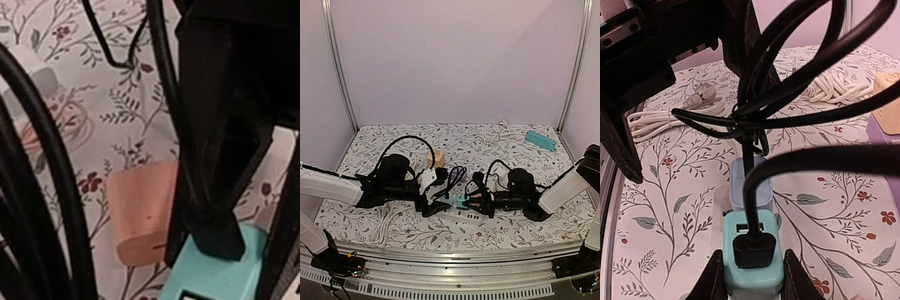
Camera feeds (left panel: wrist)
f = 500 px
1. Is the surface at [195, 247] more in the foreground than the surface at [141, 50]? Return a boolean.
True
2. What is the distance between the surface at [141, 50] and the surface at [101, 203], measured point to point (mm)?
134 mm.
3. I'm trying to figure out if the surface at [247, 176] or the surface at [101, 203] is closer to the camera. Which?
The surface at [247, 176].
